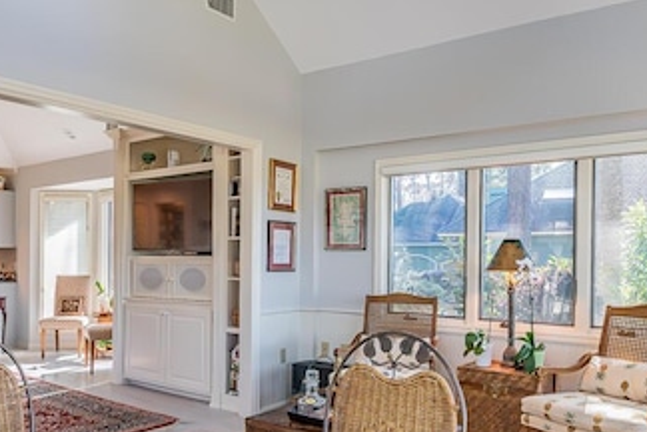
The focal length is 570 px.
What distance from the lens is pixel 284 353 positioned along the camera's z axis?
16.3ft

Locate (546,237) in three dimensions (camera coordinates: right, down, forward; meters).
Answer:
(1.60, 0.17, 4.20)

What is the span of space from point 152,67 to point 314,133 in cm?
171

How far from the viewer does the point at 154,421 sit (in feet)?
14.2

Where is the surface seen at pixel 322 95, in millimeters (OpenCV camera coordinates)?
(-24, -1076, 5232)

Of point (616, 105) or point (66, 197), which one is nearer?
point (616, 105)

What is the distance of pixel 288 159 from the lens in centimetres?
516

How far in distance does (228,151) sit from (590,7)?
2.90 meters

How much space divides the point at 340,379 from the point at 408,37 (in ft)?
10.9

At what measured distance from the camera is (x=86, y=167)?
717 centimetres

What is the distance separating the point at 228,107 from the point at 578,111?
8.35ft

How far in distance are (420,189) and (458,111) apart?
71cm

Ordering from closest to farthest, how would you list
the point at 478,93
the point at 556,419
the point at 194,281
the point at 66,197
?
the point at 556,419 < the point at 478,93 < the point at 194,281 < the point at 66,197

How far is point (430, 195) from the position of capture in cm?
478

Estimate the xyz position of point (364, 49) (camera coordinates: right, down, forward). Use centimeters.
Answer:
(33, -138, 491)

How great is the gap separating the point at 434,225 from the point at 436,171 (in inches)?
17.3

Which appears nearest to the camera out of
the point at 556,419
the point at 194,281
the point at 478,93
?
the point at 556,419

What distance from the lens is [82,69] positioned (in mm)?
3506

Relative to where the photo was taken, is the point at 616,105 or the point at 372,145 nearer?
the point at 616,105

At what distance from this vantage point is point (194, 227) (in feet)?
17.2

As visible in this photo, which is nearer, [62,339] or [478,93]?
[478,93]

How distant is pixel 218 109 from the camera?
448 centimetres

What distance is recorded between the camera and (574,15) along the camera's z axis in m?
4.03
